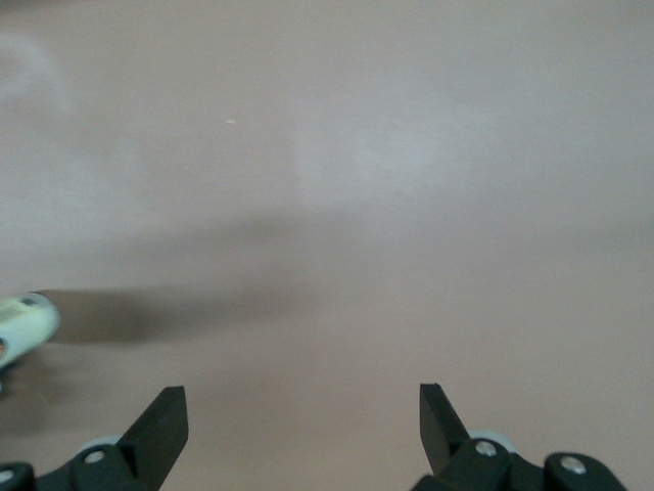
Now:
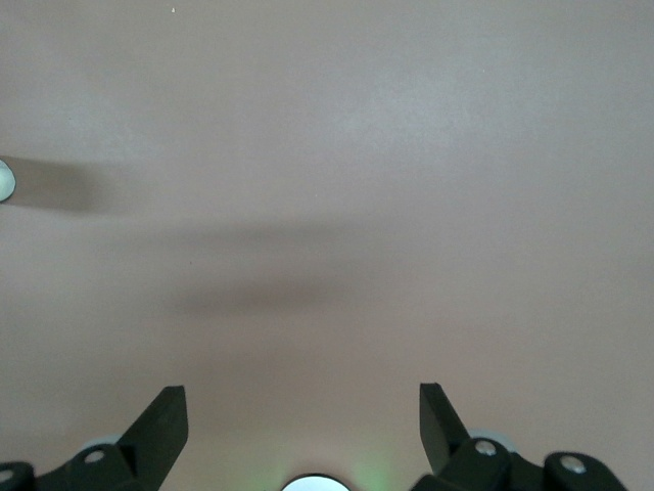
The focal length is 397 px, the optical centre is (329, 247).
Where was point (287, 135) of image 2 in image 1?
[365, 241]
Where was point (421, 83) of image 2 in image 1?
[504, 175]
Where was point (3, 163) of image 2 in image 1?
[47, 301]
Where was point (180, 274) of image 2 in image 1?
[253, 399]
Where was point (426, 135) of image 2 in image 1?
[513, 227]
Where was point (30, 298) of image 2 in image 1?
[79, 444]
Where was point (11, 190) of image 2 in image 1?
[55, 328]
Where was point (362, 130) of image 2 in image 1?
[445, 228]
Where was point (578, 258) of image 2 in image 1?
out of view
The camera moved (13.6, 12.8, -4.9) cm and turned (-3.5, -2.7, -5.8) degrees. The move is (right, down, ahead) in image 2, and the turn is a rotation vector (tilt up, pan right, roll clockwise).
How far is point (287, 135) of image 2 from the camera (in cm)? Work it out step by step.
Match in image 1: (365, 241)
Lens distortion: small
Corrected for the turn = (365, 241) rotated by (3.5, 2.7, 5.8) degrees = (386, 221)
Disparity in x = 386 - 287 = 99 px
Pixels from centre = 386 - 329 = 57 px
Depth = (focal length * move right - pixels from centre * move ahead) / disparity = (397 * 13.6 - 57 * (-4.9)) / 99 = (5399.2 - (-279.3)) / 99 = 5678.5 / 99 = 57.4 cm
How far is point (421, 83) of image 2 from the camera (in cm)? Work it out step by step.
Match in image 1: (504, 175)
Lens distortion: small
Corrected for the turn = (504, 175) rotated by (3.5, 2.7, 5.8) degrees = (537, 167)
Disparity in x = 537 - 421 = 116 px
Pixels from centre = 537 - 329 = 208 px
Depth = (focal length * move right - pixels from centre * move ahead) / disparity = (397 * 13.6 - 208 * (-4.9)) / 116 = (5399.2 - (-1019.2)) / 116 = 6418.4 / 116 = 55.3 cm
